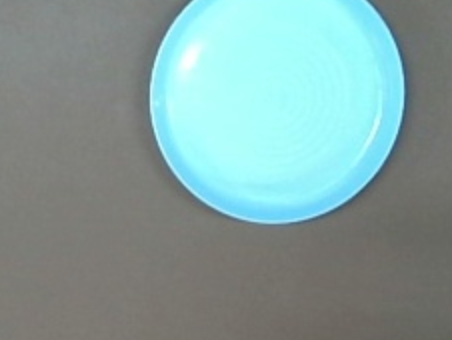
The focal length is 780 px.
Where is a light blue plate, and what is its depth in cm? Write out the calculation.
Location: (279, 77)
Opposite edges: (151, 95), (403, 95)
Span in pixels = 403 - 151 = 252 px
Real span ~ 18.5 cm
Depth = focal length * real span / span in pixels = 780 * 18.5 / 252 = 57.3 cm
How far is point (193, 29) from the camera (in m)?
0.571
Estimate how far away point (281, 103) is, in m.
0.581
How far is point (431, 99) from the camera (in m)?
0.577
